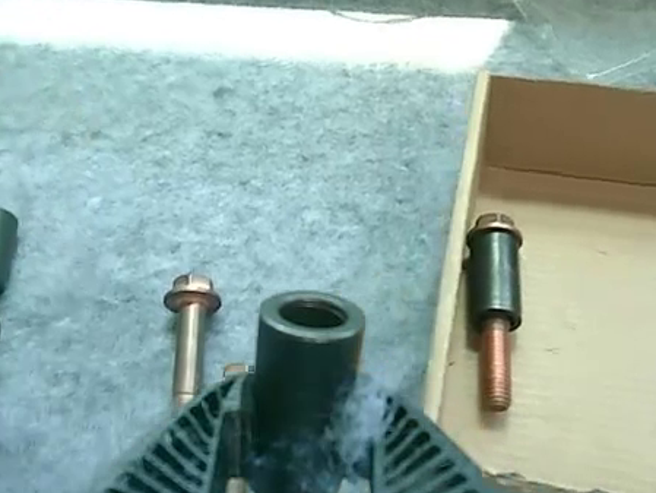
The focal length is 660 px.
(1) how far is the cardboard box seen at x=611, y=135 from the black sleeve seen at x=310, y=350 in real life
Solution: Roughly 201 mm.
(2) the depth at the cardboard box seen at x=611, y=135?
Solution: Roughly 258 mm.
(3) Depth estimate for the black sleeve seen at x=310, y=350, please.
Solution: Roughly 103 mm.
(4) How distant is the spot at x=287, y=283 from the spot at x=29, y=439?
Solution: Roughly 103 mm.
